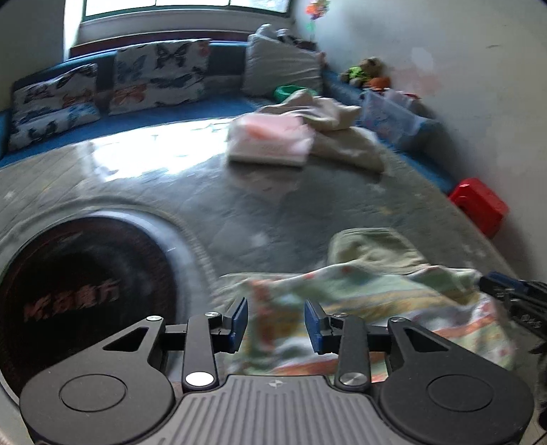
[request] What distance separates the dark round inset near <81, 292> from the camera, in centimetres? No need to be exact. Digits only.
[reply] 19
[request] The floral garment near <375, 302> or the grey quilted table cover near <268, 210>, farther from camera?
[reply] grey quilted table cover
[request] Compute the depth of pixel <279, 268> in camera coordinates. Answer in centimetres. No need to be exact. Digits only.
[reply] 25
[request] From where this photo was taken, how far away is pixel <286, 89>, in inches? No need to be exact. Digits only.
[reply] 64
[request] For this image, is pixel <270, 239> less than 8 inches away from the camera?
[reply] Nope.
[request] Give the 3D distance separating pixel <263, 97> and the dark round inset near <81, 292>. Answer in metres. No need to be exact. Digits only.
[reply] 1.79
